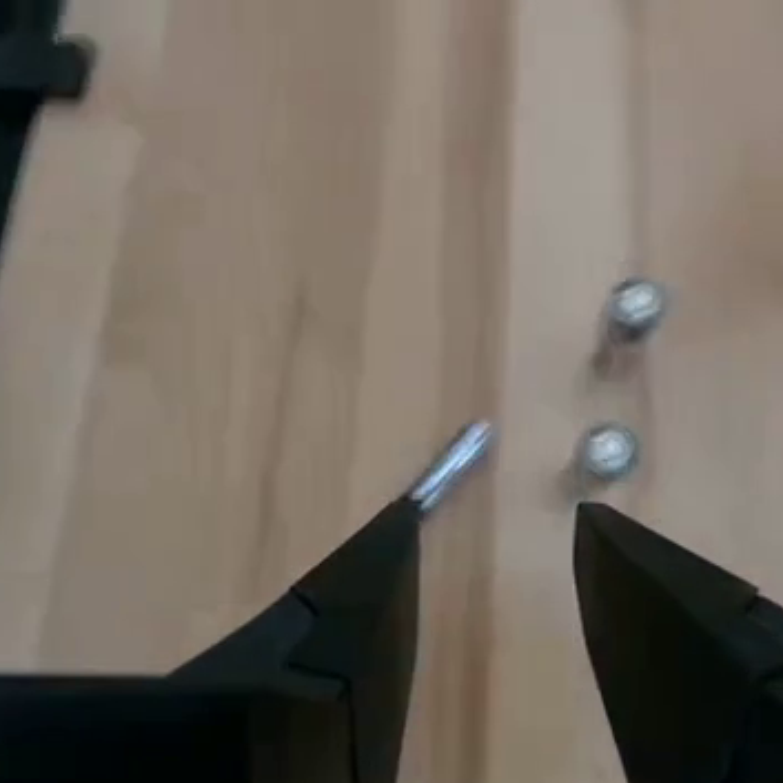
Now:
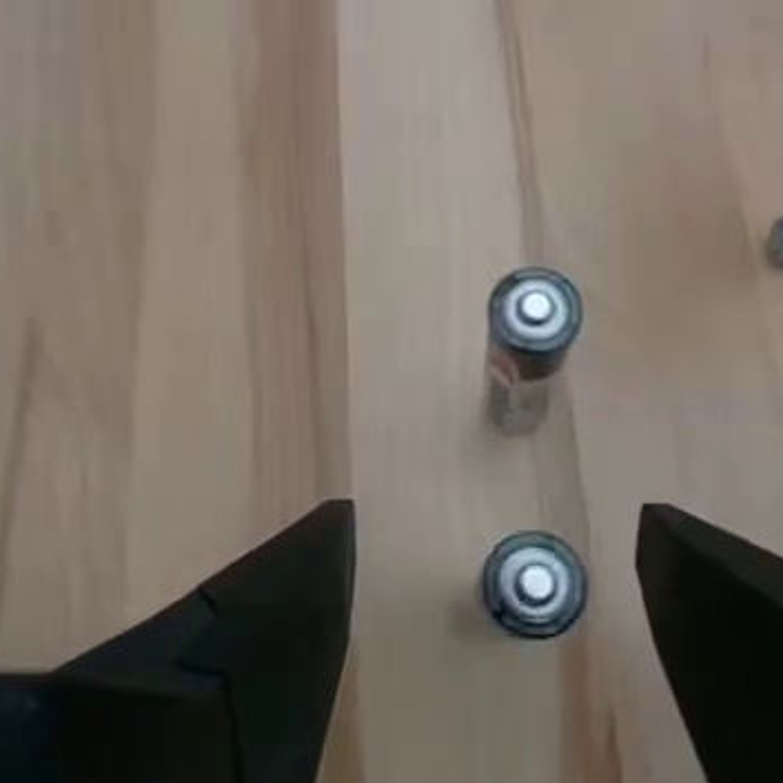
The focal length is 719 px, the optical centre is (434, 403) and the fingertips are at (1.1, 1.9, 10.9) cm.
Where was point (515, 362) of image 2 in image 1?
[619, 333]
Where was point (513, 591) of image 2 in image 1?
[602, 450]
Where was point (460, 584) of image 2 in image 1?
[565, 459]
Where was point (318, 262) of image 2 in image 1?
[492, 252]
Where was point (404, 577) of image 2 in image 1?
[531, 461]
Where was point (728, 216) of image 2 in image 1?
[778, 248]
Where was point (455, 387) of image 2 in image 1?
[576, 343]
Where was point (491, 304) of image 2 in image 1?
[609, 296]
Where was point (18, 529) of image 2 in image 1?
[289, 426]
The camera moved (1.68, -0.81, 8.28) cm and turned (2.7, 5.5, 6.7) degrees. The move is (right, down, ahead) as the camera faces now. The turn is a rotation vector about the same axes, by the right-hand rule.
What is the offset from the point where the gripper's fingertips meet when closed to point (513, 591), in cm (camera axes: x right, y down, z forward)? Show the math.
Match in image 1: (602, 450)
Lens distortion: small
Without the rotation = (602, 450) rotated by (-2.7, -5.5, -6.7) degrees = (537, 467)
Disparity in y = 467 − 591 = -124 px
Pixels from centre = 467 − 403 = 64 px
Depth = (focal length × move down − pixels from centre × move ahead) / disparity = (719 × (-0.81) − 64 × 8.28) / (-124) = (-582.39 − 529.92) / (-124) = -1112.31 / (-124) = 9.0 cm
Right of the camera = (x − centre x) × depth / focal length = (513 − 434) × 9.0 / 719 = 1.0 cm
Down from the camera = (y − centre y) × depth / focal length = (591 − 403) × 9.0 / 719 = 2.4 cm
From the fingertips = (right, down, depth) − fingertips = (1.0, 2.4, 9.0) − (1.1, 1.9, 10.9) = (-0.1, 0.5, -1.9) cm
Between the fingers? yes
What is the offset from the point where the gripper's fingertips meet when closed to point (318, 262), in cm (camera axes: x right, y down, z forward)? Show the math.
Match in image 1: (492, 252)
Lens distortion: small
Without the rotation = (492, 252) rotated by (-2.7, -5.5, -6.7) degrees = (407, 286)
Disparity in x = 407 − 318 = 89 px
Pixels from centre = 407 − 434 = -27 px
Depth = (focal length × move right − pixels from centre × move ahead) / disparity = (719 × 1.68 − (-27) × 8.28) / 89 = (1207.92 − (-223.56)) / 89 = 1431.48 / 89 = 16.1 cm
Right of the camera = (x − centre x) × depth / focal length = (318 − 434) × 16.1 / 719 = -2.6 cm
Down from the camera = (y − centre y) × depth / focal length = (262 − 403) × 16.1 / 719 = -3.2 cm
From the fingertips = (right, down, depth) − fingertips = (-2.6, -3.2, 16.1) − (1.1, 1.9, 10.9) = (-3.7, -5.1, 5.2) cm
Between the fingers? no
